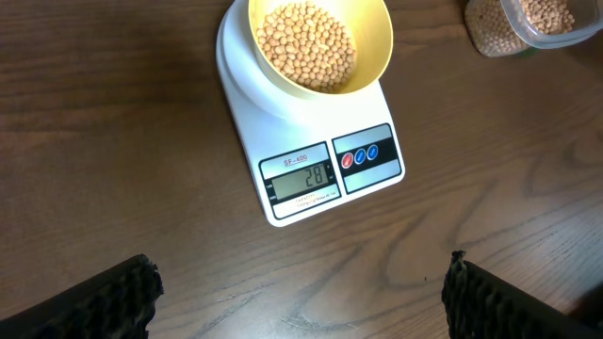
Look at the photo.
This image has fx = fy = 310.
<question>Which gripper-frame move puts the fingers right at the bowl at (363,14) in metres? Round it. Format: JSON Positive means left and up and forward.</question>
<answer>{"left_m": -0.05, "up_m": 0.08, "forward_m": 0.23}</answer>
<question>Operator question: is the scale at (321,146) on the right of the gripper? Format: JSON</question>
<answer>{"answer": true}</answer>
<question>The scale at (321,146) is how far from the camera in metres? Round it. Format: JSON</question>
<answer>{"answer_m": 0.29}</answer>
